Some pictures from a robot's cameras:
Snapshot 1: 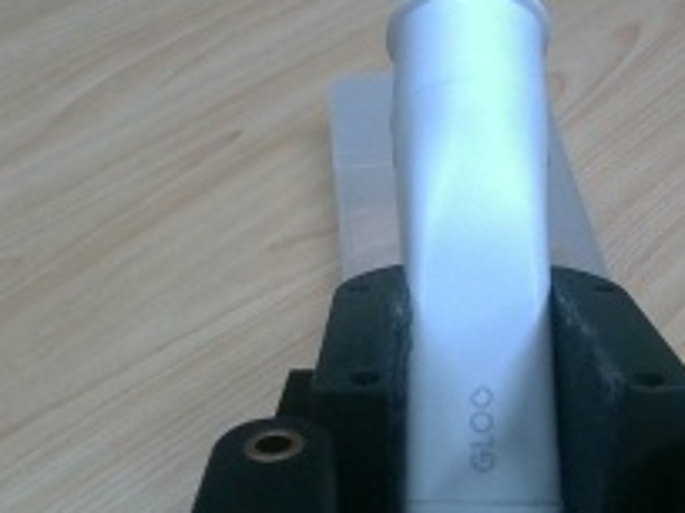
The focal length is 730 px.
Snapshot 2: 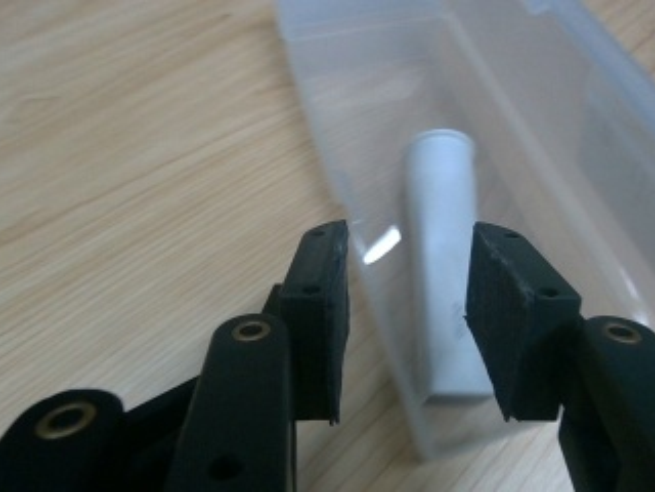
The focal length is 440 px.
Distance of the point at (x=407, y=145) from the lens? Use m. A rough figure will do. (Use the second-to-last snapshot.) 0.12
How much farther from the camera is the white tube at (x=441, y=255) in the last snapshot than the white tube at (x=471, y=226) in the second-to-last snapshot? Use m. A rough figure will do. 0.04
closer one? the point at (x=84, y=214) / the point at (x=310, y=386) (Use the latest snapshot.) point at (x=310, y=386)
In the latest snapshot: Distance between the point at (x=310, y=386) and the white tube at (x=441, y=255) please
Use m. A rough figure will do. 0.08
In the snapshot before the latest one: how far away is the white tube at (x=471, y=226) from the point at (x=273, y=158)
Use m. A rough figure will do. 0.18
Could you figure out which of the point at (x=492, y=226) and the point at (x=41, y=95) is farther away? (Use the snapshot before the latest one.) point at (x=41, y=95)
